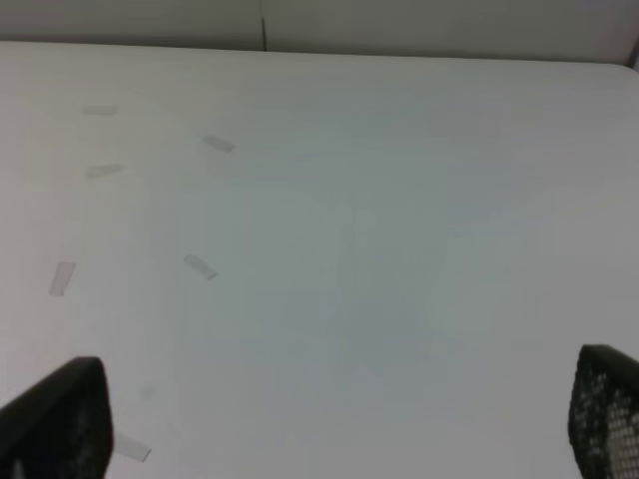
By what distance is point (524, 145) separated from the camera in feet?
1.758

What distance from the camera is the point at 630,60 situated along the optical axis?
649mm

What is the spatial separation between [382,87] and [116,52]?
27.5cm

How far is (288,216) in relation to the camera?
46.1 centimetres

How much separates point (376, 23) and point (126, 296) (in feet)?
1.333

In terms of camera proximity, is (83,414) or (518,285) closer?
(83,414)

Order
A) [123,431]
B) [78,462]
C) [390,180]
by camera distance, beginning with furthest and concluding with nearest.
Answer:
1. [390,180]
2. [123,431]
3. [78,462]

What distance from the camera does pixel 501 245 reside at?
1.460 feet

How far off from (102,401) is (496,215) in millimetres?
401

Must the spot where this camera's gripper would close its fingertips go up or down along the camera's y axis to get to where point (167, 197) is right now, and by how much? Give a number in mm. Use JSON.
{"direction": "up", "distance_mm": 66}

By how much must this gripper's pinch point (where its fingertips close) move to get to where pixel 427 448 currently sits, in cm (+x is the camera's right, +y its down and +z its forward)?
(5.6, 8.3, 21.5)

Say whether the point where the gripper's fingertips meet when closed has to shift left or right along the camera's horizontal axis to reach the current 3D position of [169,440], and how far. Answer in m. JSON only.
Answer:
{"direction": "left", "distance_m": 0.085}

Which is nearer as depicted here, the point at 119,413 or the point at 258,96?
the point at 119,413

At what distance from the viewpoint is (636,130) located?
558 mm

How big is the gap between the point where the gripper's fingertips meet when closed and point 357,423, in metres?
0.236

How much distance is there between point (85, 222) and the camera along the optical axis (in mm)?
444

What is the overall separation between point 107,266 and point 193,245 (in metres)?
0.059

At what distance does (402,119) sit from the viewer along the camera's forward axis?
1.847ft

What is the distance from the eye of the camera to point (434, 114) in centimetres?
56.9

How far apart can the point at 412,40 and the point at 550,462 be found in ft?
1.528

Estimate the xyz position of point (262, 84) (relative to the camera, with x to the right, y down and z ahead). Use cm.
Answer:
(-5.5, -15.7, 59.6)

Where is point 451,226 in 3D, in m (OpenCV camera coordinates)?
(0.103, -0.013, 0.460)

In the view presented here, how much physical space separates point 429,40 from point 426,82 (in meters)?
0.070

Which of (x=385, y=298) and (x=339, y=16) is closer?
(x=385, y=298)

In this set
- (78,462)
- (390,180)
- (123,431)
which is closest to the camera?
(78,462)

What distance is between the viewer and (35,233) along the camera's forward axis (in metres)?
0.434

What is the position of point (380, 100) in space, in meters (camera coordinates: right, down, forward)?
(0.061, -0.138, 0.584)
